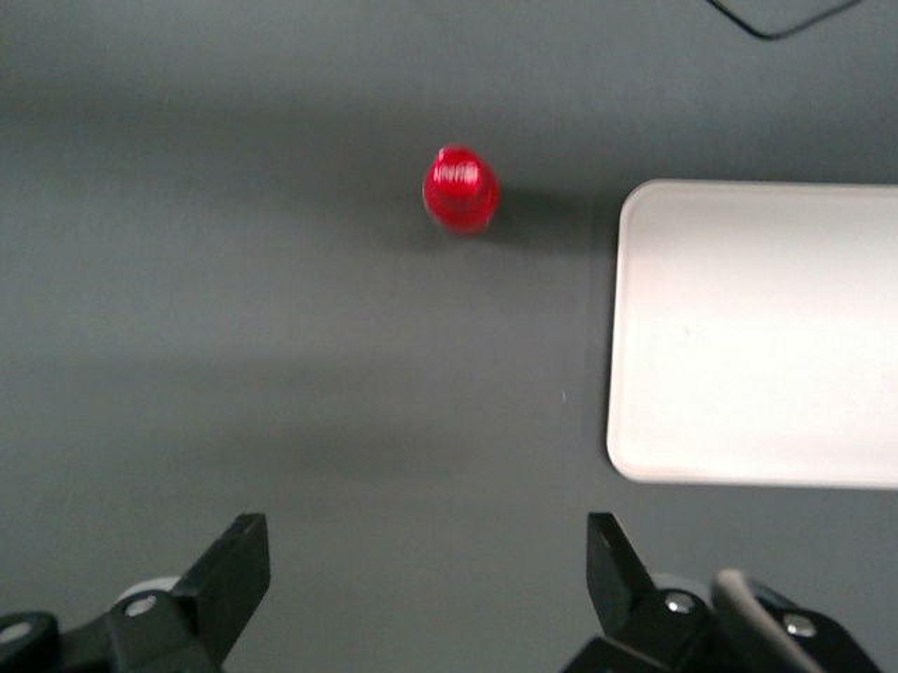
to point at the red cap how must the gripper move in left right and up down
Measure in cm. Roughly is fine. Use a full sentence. The sideways and vertical offset from the gripper's axis to the red cap is 1 centimetre to the right and 12 centimetres up.
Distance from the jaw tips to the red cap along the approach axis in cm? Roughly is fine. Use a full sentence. The red cap lies ahead of the gripper tips, along the gripper axis, by 16 centimetres.
